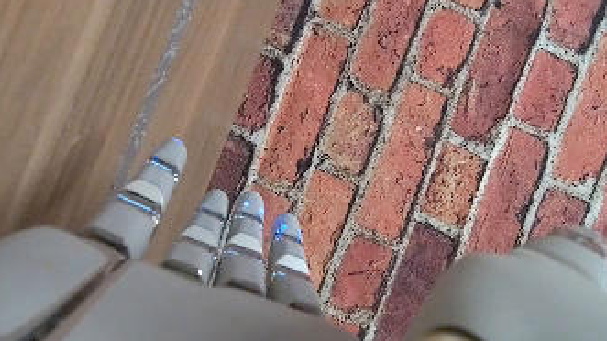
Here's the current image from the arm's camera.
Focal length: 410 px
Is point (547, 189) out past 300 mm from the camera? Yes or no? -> yes
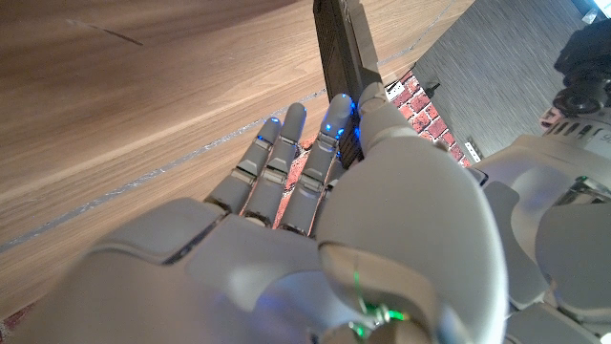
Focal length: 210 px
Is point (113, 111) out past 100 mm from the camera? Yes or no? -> yes
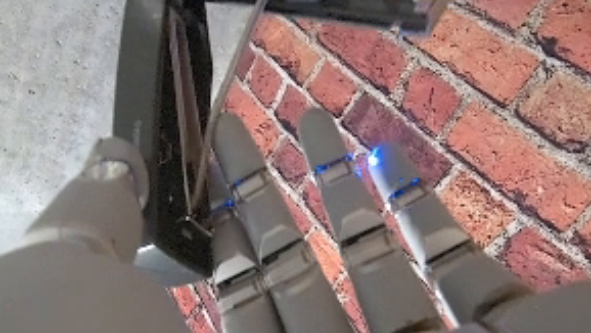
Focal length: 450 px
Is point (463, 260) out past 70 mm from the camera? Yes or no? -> yes
